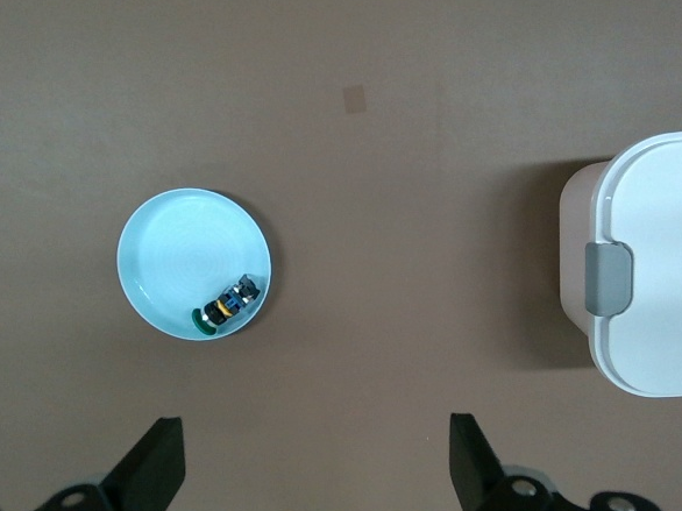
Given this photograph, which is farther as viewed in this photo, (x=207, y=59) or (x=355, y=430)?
(x=355, y=430)

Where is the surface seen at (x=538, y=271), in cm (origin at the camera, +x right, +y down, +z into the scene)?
(23.7, 2.0, 53.8)

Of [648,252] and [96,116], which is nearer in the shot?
[648,252]

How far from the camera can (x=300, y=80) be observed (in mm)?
511

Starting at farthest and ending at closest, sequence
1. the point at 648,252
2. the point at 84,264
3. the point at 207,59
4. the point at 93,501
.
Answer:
1. the point at 84,264
2. the point at 207,59
3. the point at 648,252
4. the point at 93,501

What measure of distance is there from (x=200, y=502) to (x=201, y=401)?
0.151 metres

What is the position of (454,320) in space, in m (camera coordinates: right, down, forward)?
(0.140, 0.080, 0.554)

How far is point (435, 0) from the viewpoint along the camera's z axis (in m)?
0.488

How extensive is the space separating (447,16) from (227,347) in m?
0.468

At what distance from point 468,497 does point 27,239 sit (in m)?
0.615

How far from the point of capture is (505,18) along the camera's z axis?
48.8 centimetres

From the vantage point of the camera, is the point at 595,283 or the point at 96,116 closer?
the point at 595,283

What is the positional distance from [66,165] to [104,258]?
4.68 inches

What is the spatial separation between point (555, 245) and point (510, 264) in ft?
0.189

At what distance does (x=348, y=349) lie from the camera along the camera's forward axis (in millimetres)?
567

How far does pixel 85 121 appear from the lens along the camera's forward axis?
20.90 inches

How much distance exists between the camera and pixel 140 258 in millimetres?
554

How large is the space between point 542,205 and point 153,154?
1.519 ft

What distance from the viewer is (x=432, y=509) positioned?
0.602 m

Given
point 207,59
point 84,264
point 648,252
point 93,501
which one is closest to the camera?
point 93,501

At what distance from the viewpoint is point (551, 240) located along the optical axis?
1.739 ft

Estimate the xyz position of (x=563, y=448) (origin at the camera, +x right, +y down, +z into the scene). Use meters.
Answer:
(0.289, 0.251, 0.578)

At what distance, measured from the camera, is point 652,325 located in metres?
0.391
